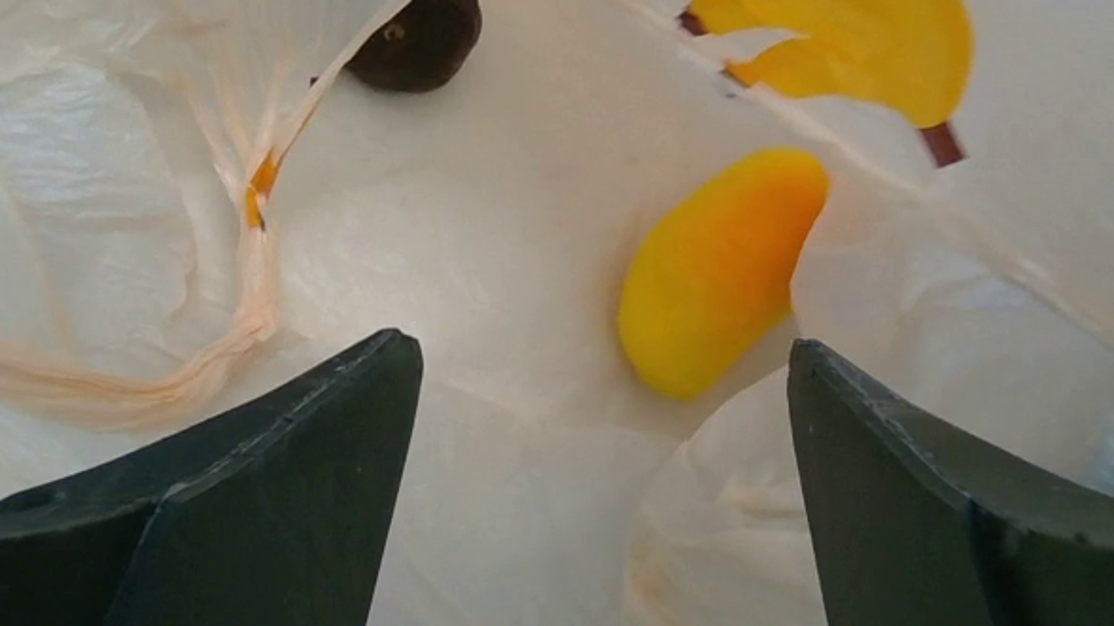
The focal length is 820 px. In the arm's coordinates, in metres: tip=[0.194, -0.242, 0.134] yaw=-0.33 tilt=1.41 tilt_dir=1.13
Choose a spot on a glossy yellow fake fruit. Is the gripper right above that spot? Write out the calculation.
Glossy yellow fake fruit: pixel (706, 301)
Where the gripper would land: (372, 478)
Error right in the image ~ 0.088 m
Error up in the image ~ 0.063 m
Image right, in the arm's axes = (cos(yaw), sin(yaw)) = (cos(-0.33), sin(-0.33)) = (0.946, -0.324)
Image up, in the arm's axes = (-sin(yaw), cos(yaw)) = (0.324, 0.946)
Move = error right * image right + error up * image up = 0.088 * (0.946, -0.324) + 0.063 * (0.324, 0.946) = (0.104, 0.031) m
New position = tip + move = (0.194, -0.242) + (0.104, 0.031) = (0.298, -0.211) m
Length of the move = sqrt(0.104**2 + 0.031**2) = 0.109 m
Lined up (within 0.02 m)? 0.109 >= 0.02, so no
